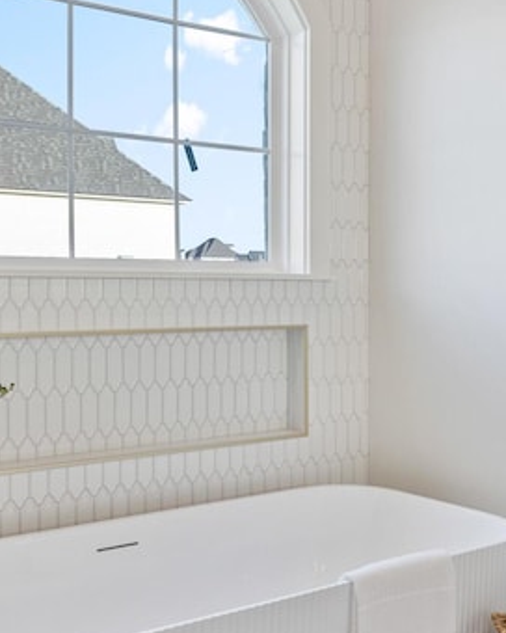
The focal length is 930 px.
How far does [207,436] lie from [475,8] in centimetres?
154

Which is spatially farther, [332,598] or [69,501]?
[69,501]

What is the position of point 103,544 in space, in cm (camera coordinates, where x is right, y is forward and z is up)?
(-39, 244, -60)

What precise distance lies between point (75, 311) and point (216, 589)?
0.88m

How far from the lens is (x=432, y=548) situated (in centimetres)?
271

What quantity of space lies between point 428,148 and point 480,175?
0.24m

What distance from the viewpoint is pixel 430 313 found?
2.98 meters

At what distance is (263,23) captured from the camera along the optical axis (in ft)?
10.1

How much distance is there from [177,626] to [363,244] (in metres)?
1.76

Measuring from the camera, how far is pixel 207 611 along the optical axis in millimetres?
2608

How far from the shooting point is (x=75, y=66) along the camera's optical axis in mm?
2677

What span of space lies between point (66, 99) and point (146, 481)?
111cm

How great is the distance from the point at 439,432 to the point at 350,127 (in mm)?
1067

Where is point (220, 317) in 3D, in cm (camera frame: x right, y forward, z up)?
(-10, 284, 0)

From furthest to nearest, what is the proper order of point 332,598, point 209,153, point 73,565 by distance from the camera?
point 209,153, point 73,565, point 332,598

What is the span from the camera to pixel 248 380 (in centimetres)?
296

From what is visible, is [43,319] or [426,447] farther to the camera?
[426,447]

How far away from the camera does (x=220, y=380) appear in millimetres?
2898

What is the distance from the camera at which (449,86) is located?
2.91 m

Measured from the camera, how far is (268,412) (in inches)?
119

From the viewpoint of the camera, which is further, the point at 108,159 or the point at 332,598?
the point at 108,159

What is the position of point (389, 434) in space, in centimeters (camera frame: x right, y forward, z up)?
(46, 313, -40)

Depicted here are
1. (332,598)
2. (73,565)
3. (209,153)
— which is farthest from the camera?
(209,153)
